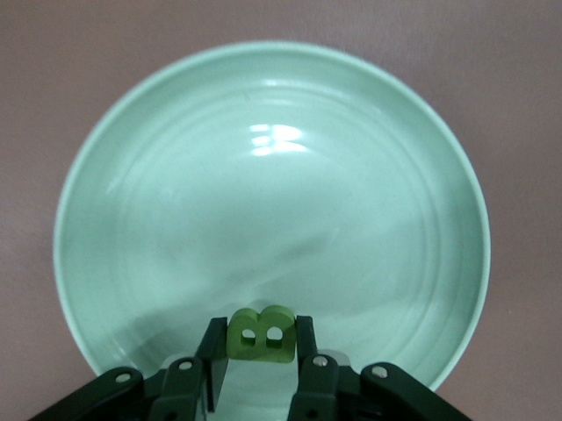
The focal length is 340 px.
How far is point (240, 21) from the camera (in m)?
0.159
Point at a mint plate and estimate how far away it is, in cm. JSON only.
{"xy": [159, 220], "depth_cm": 17.2}
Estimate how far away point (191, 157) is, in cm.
16.6
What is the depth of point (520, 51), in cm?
16.2
